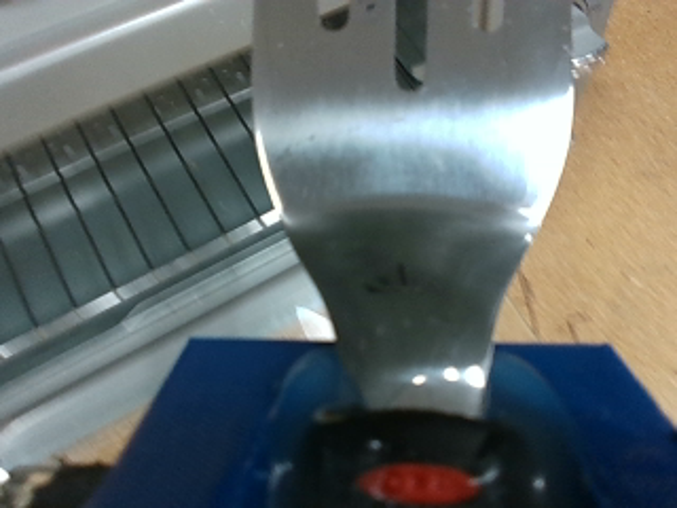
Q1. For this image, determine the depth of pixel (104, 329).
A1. About 318 mm from the camera.

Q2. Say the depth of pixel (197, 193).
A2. It's roughly 309 mm from the lens.

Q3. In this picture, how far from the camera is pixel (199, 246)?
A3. Roughly 300 mm from the viewpoint.

